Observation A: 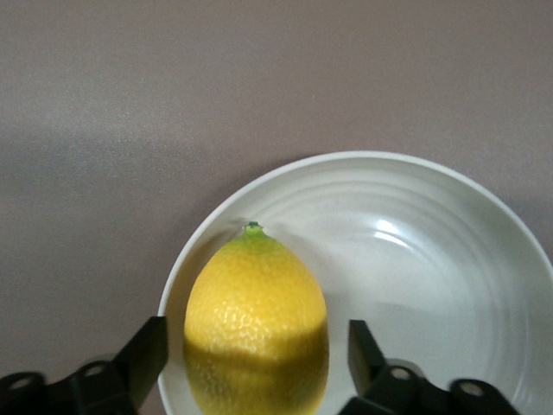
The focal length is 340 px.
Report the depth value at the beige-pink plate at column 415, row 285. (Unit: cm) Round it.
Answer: 17 cm
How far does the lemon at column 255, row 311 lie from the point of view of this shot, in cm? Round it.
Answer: 12 cm
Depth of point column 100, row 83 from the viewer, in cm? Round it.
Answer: 18 cm
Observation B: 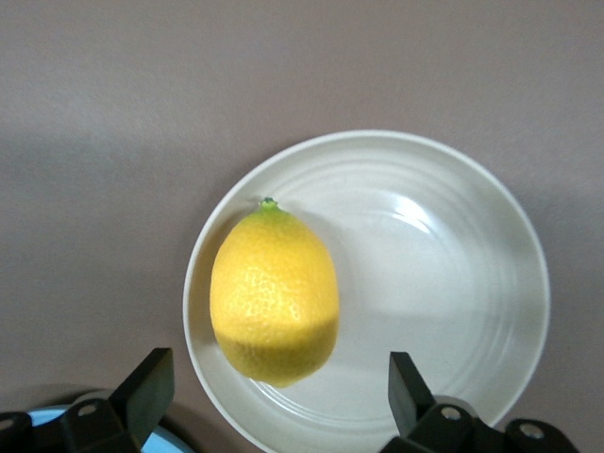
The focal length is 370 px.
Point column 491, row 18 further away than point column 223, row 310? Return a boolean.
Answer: True
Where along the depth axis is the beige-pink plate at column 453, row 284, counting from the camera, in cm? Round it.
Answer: 21 cm
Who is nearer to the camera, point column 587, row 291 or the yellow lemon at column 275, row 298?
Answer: The yellow lemon at column 275, row 298
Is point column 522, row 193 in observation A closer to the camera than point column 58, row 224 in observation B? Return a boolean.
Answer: True
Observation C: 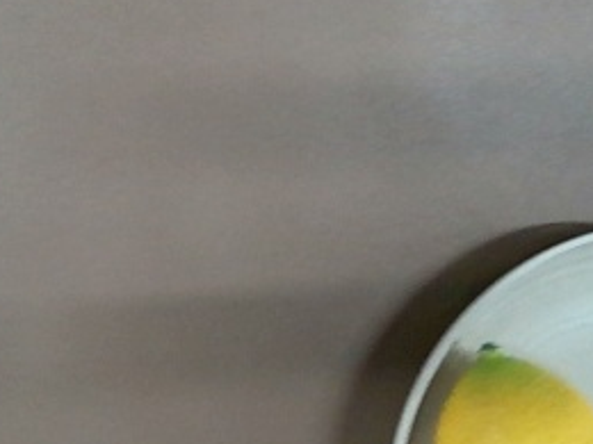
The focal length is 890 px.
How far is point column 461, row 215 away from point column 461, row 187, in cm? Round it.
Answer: 1 cm
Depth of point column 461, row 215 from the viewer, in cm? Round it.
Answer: 35 cm
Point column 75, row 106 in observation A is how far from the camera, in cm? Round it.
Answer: 18 cm
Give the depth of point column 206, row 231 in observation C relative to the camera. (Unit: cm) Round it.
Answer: 32 cm
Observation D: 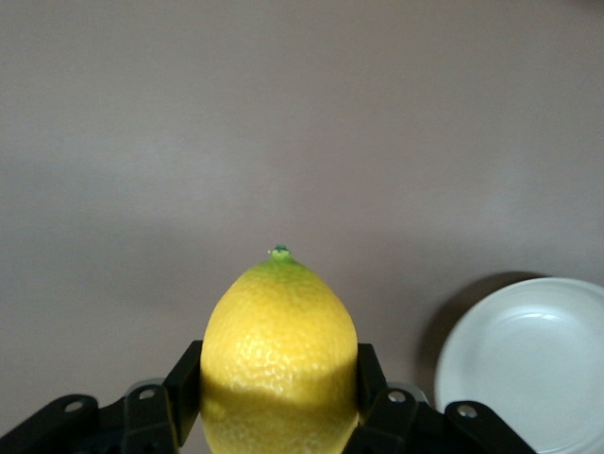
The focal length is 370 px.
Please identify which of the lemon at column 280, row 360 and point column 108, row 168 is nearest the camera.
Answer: The lemon at column 280, row 360
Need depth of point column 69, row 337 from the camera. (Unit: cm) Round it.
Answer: 37 cm
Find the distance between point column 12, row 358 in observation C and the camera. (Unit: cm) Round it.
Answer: 31 cm
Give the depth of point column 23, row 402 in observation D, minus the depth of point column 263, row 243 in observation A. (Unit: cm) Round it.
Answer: 22 cm
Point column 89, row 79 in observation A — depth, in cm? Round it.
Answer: 18 cm
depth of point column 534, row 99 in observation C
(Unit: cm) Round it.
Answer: 35 cm
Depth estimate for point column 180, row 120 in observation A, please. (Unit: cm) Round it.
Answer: 18 cm
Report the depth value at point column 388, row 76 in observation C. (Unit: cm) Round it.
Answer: 33 cm
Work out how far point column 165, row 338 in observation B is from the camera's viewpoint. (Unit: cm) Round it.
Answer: 23 cm
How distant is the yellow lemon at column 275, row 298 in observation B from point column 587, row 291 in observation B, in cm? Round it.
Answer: 19 cm
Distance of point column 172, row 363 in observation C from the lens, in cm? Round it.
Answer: 33 cm
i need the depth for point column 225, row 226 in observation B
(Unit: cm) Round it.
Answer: 19 cm
